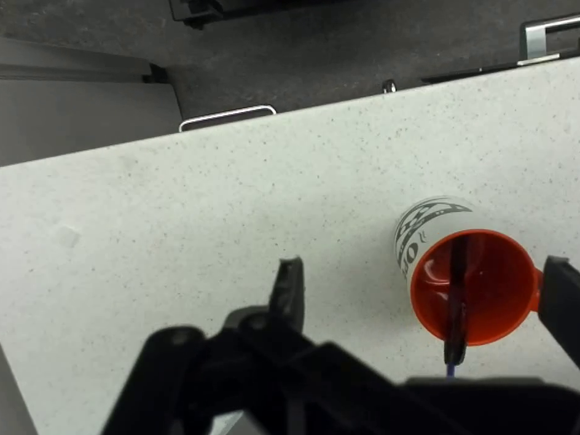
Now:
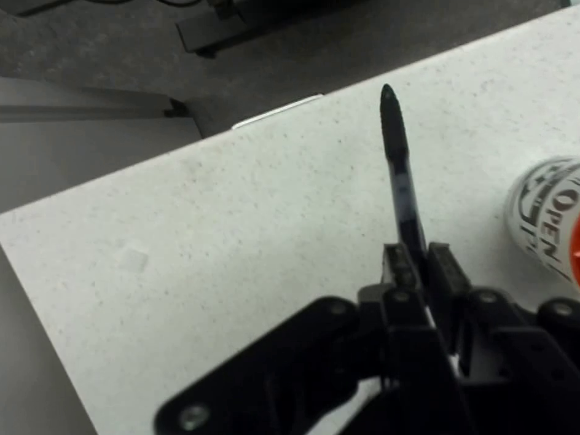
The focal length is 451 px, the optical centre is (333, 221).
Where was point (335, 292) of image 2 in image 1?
[242, 291]
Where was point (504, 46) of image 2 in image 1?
[420, 100]
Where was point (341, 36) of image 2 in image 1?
[330, 29]
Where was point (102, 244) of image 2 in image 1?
[38, 218]
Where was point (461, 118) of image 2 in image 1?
[374, 156]
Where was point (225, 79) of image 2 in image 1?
[210, 52]
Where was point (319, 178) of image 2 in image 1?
[242, 189]
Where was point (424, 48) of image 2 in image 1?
[408, 54]
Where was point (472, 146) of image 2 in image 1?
[381, 182]
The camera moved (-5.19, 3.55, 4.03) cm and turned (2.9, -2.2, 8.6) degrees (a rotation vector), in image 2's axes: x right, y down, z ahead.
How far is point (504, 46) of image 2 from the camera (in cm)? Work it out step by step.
Match in image 1: (420, 100)
Lens distortion: small
Corrected for the turn = (420, 100) rotated by (-2.9, 2.2, -8.6) degrees = (419, 110)
Shift in x = 419 - 504 = -85 px
Pixels from centre = 419 - 333 = 86 px
Depth = (focal length × move right - pixels from centre × move ahead) / shift = (451 × (-5.19) - 86 × 4.03) / (-85) = (-2340.69 - 346.58) / (-85) = -2687.27 / (-85) = 31.6 cm
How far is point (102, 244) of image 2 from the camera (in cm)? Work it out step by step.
Match in image 1: (38, 218)
Lens distortion: small
Corrected for the turn = (38, 218) rotated by (-2.9, 2.2, -8.6) degrees = (66, 283)
Shift in y = 283 - 244 = 39 px
Pixels from centre = 283 - 221 = 62 px
Depth = (focal length × move down - pixels from centre × move ahead) / shift = (451 × 3.55 - 62 × 4.03) / 39 = (1601.05 - 249.86) / 39 = 1351.19 / 39 = 34.6 cm
